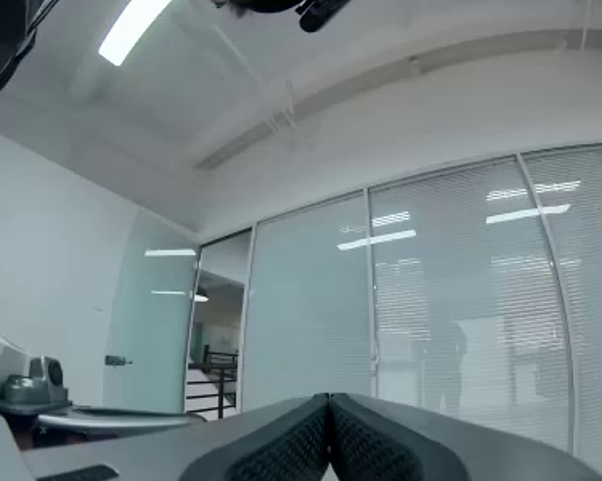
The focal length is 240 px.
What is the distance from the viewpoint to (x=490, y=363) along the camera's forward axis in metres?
0.88

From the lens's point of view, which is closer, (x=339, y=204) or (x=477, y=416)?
(x=477, y=416)

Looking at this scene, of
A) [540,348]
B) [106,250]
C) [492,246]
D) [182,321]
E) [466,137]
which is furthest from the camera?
[182,321]

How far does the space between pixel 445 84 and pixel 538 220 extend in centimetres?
143.7

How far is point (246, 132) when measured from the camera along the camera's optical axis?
103.85 inches

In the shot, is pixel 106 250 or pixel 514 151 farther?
pixel 106 250

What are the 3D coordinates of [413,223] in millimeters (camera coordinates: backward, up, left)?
(-1428, 119, -701)

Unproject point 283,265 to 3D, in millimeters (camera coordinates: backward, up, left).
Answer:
(-1888, -193, 140)

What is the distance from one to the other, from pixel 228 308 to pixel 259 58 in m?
2.36

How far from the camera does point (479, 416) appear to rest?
80.1 cm

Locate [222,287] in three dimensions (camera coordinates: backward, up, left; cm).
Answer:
(-252.0, -49.2, 84.7)

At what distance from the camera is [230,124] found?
8.056ft

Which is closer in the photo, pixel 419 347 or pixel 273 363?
pixel 419 347

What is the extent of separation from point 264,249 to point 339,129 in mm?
1298

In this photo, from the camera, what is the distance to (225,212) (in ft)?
8.72

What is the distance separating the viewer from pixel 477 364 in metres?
0.92

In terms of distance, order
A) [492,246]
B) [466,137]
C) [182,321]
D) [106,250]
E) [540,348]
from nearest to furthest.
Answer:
[540,348], [492,246], [466,137], [106,250], [182,321]

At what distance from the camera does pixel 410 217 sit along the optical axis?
146.1 centimetres

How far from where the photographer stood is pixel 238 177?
2.80m

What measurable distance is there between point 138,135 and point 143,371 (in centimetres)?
247.6

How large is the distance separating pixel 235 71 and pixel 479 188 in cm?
220.2

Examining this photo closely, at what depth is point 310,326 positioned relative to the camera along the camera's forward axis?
154.1 cm

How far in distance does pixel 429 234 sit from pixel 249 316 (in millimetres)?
1463
